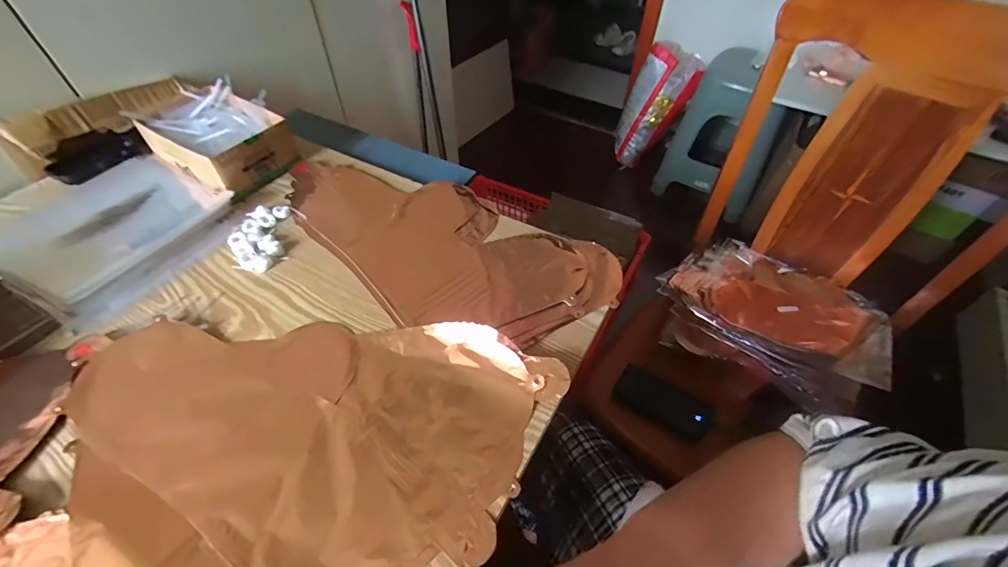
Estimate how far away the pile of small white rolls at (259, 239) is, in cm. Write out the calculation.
Edges: (259, 205), (259, 274)
Physical size ~ 8.8 cm
Size in pixels = 274 - 205 = 69 px
Focal length ~ 430 px
Distance = focal length * physical size / size in pixels = 430 * 8.8 / 69 = 54.8 cm
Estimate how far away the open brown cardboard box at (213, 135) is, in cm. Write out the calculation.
Edges: (123, 110), (251, 194)
Physical size ~ 22.2 cm
Size in pixels = sqrt((251 - 123)**2 + (194 - 110)**2) = 153 px
Distance = focal length * physical size / size in pixels = 430 * 22.2 / 153 = 62.4 cm
